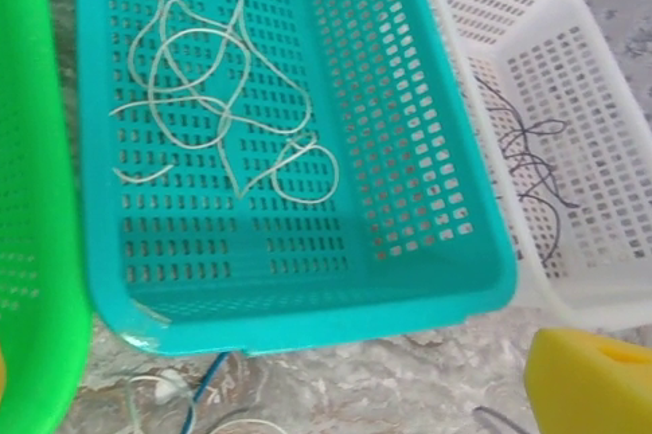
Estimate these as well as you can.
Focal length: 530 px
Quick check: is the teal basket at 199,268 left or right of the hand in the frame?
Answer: Left.
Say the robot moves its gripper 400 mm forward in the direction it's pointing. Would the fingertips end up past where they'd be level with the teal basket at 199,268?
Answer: Yes.
